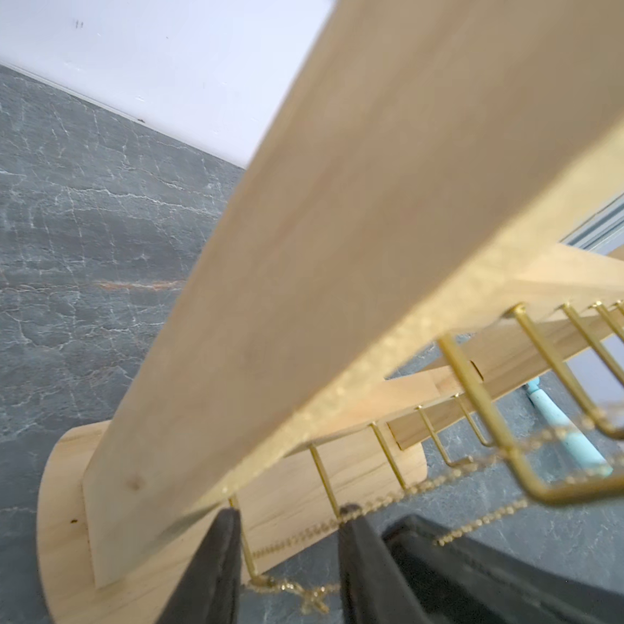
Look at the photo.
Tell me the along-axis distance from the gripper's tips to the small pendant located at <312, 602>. 47mm
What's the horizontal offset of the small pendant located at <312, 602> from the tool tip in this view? right by 16mm
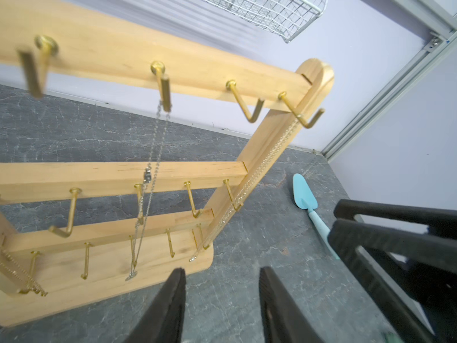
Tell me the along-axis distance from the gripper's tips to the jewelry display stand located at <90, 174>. 54mm
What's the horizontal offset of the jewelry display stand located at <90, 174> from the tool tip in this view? left by 88mm
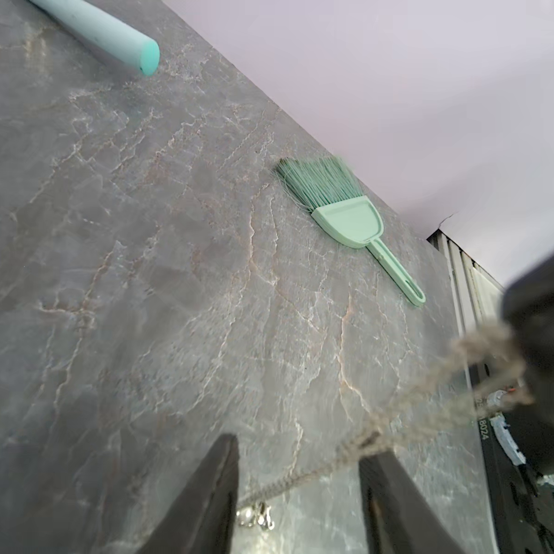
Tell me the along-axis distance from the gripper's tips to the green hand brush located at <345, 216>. 260mm
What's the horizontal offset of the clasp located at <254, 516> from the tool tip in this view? left by 16mm
